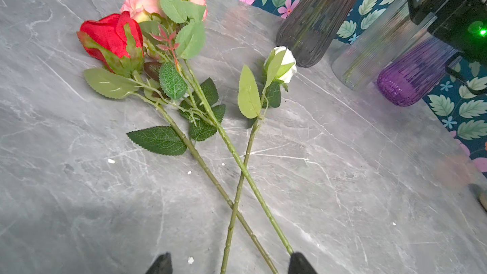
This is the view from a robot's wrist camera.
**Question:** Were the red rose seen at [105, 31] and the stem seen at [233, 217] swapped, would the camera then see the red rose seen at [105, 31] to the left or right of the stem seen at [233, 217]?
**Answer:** Right.

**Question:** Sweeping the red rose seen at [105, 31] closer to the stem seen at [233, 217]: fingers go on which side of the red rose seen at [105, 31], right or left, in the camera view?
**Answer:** Left.

